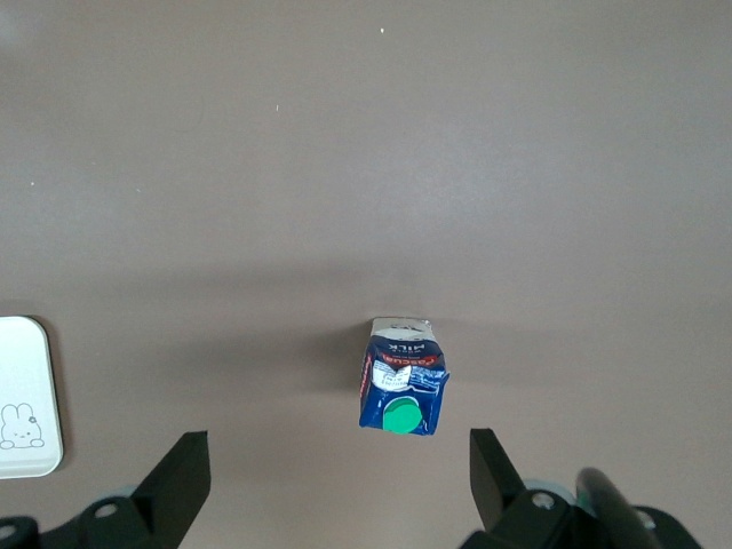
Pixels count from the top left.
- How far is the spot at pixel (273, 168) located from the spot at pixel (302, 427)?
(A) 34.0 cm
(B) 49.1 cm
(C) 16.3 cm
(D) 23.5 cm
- (A) 34.0 cm
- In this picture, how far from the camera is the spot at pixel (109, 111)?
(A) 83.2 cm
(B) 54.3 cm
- (B) 54.3 cm
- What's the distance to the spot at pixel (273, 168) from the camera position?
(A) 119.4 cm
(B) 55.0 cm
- (B) 55.0 cm
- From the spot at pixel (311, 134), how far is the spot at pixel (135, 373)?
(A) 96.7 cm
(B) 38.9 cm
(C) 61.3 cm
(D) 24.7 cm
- (B) 38.9 cm
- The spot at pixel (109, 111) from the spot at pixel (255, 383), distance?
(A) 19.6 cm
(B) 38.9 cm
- (B) 38.9 cm
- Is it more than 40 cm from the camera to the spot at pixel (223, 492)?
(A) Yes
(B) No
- (A) Yes
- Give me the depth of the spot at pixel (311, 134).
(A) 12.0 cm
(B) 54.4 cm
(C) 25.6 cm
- (B) 54.4 cm
